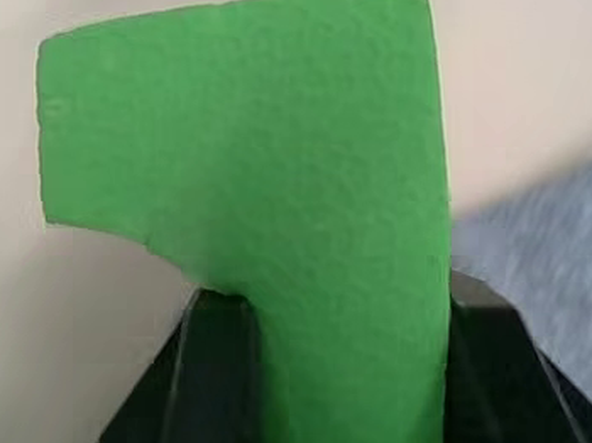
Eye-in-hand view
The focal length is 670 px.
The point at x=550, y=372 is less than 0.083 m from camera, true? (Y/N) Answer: Y.
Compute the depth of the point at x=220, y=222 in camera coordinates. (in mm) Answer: 78 mm.
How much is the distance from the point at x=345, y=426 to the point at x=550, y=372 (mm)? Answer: 22 mm.
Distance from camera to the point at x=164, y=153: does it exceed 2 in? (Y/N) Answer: Y.
